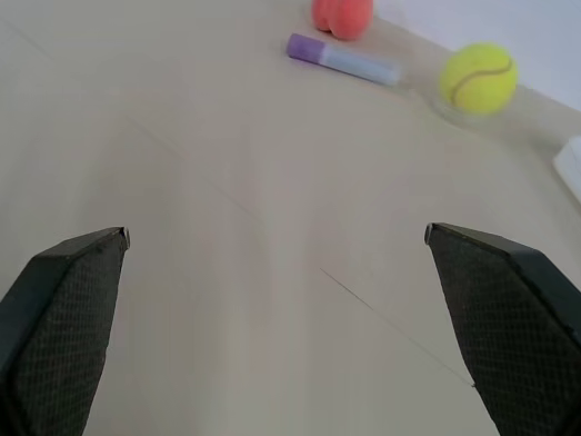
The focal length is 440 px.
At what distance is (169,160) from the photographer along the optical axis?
0.280 m

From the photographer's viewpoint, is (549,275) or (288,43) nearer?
(549,275)

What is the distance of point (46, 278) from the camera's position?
0.067m

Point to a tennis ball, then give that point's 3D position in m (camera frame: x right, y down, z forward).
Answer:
(478, 77), at (0.168, -0.126, 0.403)

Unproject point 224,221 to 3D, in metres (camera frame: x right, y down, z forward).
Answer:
(-0.038, 0.002, 0.253)

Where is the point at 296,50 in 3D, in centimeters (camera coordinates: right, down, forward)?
(0.5, -16.1, 42.1)

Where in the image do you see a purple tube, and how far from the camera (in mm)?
(344, 58), 426 mm

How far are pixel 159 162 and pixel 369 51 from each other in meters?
0.312

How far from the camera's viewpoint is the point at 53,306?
63 millimetres

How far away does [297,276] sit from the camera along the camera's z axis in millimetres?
236

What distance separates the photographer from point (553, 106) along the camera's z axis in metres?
0.490

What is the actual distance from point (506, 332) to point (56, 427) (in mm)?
74

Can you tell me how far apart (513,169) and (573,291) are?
346 millimetres

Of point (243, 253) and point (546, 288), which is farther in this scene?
point (243, 253)

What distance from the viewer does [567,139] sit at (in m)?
0.438

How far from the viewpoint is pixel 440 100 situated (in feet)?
1.444

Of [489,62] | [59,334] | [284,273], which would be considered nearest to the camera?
[59,334]

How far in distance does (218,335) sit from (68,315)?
0.447 feet

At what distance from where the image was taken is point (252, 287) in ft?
0.735
